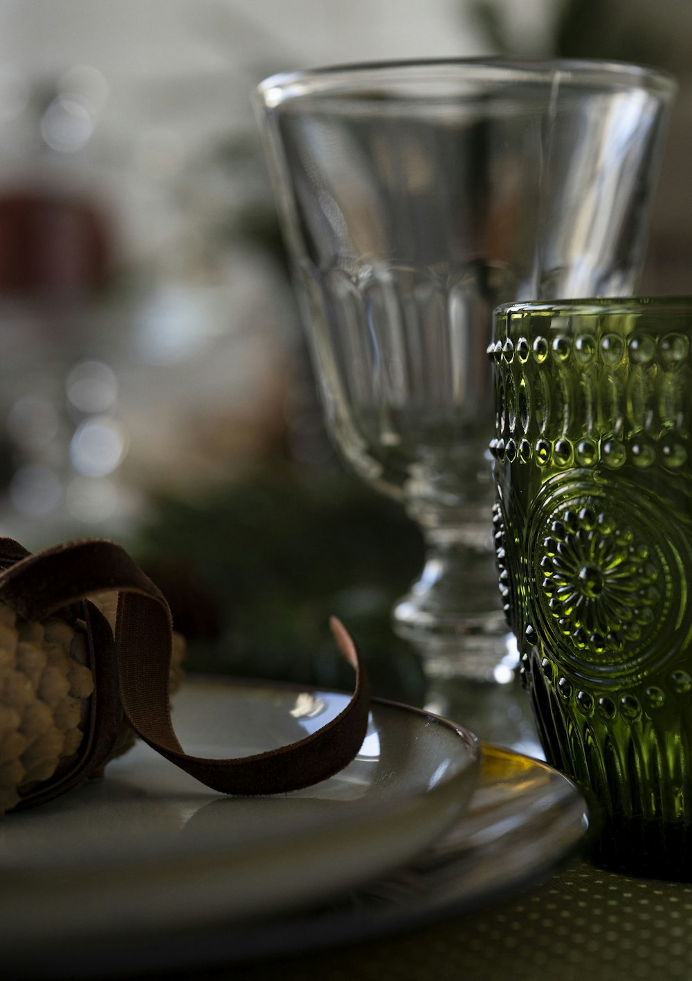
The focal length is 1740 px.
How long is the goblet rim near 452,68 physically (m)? About 0.084 m
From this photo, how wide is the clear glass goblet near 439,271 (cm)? About 7.2 cm
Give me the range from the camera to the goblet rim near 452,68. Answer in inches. About 14.2 in
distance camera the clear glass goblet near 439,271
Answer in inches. About 14.6 in
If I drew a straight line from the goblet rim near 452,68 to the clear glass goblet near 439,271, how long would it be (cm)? About 4.2 cm
